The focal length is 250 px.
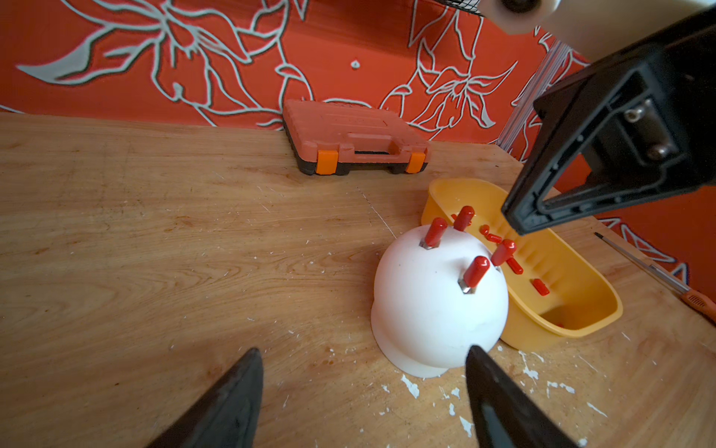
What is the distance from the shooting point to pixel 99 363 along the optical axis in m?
0.19

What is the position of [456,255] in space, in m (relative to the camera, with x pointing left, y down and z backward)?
(-0.073, 0.028, -0.194)

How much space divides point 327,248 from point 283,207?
3.61 inches

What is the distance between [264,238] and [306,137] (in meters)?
0.17

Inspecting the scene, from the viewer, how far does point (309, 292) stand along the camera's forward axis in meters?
0.27

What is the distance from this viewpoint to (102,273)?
0.763 feet

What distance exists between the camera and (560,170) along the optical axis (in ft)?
0.42

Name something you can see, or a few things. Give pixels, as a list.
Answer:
- yellow plastic tray (562, 329)

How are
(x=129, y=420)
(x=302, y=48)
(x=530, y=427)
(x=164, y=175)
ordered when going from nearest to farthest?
(x=530, y=427), (x=129, y=420), (x=164, y=175), (x=302, y=48)

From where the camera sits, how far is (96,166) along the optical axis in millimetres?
326

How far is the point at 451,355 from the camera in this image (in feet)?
0.61

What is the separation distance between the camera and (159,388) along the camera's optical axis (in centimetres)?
18.5

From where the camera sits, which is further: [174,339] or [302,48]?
[302,48]

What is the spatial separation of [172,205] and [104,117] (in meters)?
0.27

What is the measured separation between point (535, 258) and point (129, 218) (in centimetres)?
53.6

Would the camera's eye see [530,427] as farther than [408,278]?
No

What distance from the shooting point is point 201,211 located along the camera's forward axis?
0.32m

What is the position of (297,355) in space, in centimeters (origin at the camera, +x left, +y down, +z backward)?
(5.8, 11.6, -22.4)
